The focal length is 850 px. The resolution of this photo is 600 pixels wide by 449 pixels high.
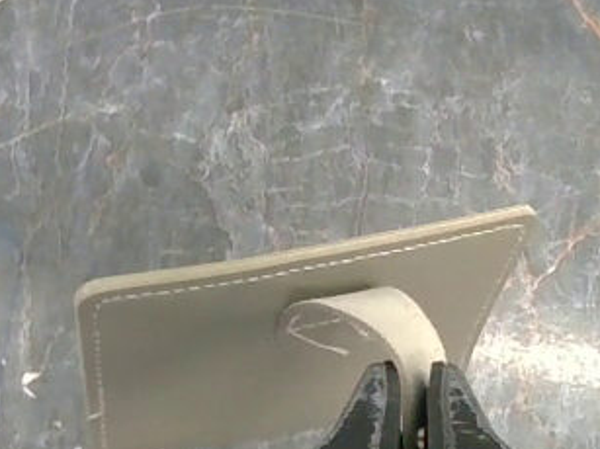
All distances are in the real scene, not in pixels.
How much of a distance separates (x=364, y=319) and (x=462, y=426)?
0.050 meters

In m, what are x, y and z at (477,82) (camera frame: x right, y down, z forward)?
(0.100, -0.079, 0.468)

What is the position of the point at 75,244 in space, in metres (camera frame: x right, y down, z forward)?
(-0.110, 0.011, 0.445)

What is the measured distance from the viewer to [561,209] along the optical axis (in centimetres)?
44.4

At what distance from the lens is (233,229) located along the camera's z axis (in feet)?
1.459

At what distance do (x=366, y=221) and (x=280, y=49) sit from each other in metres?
0.109

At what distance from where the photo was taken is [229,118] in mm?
465

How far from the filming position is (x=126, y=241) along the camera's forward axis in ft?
1.458

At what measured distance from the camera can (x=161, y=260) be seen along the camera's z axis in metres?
0.441

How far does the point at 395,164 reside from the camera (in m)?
0.454

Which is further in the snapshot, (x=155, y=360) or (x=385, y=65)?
(x=385, y=65)

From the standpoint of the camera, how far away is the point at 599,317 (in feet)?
1.394

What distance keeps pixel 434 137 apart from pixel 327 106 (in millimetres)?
60

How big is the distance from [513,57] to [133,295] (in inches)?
14.08

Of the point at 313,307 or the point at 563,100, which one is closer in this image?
the point at 313,307

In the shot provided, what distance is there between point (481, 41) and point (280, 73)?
11.4 centimetres

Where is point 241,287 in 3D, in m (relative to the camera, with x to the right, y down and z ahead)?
(-0.011, 0.013, 0.172)

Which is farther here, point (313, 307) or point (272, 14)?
point (272, 14)

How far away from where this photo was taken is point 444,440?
0.103 metres

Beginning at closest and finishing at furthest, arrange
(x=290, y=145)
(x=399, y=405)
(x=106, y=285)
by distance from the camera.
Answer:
(x=399, y=405) → (x=106, y=285) → (x=290, y=145)

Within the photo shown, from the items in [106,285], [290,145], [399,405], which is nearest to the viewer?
[399,405]

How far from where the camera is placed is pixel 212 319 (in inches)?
6.99

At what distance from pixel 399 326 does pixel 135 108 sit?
1.109 ft
